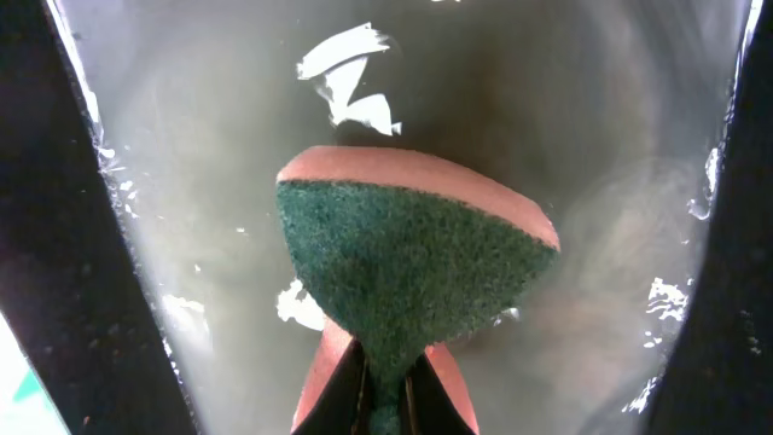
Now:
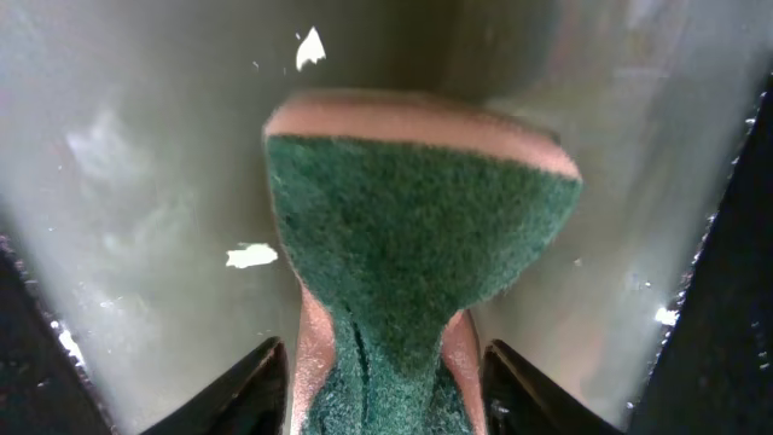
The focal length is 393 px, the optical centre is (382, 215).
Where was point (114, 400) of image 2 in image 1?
[188, 371]
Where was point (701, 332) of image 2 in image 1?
[698, 335]
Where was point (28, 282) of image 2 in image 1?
[136, 265]
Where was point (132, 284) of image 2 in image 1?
[213, 270]
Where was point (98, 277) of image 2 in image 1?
[188, 263]
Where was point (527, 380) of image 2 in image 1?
on the gripper
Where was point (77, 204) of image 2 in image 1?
[181, 205]
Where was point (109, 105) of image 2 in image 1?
[212, 131]
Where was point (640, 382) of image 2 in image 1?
[651, 387]
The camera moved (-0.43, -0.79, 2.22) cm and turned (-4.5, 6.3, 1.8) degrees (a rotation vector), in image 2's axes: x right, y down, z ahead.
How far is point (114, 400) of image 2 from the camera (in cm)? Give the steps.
In image 1: (188, 371)
Lens distortion: small
With the camera's turn undone = (188, 371) rotated by (4.5, -6.3, -1.8) degrees = (143, 351)
Disparity in y = 351 - 400 = -49 px
Pixels from centre = 351 - 215 = 136 px
Depth = (focal length · move down - pixels from centre · move ahead) / disparity = (393 · (-0.79) - 136 · 2.22) / (-49) = (-310.47 - 301.92) / (-49) = -612.39 / (-49) = 12.5 cm
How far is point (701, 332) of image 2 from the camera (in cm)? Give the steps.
In image 1: (698, 335)
Lens distortion: small
With the camera's turn undone = (698, 335) rotated by (4.5, -6.3, -1.8) degrees = (630, 286)
Disparity in x = 630 - 701 = -71 px
Pixels from centre = 630 - 382 = 248 px
Depth = (focal length · move right - pixels from centre · move ahead) / disparity = (393 · (-0.43) - 248 · 2.22) / (-71) = (-168.99 - 550.56) / (-71) = -719.55 / (-71) = 10.1 cm
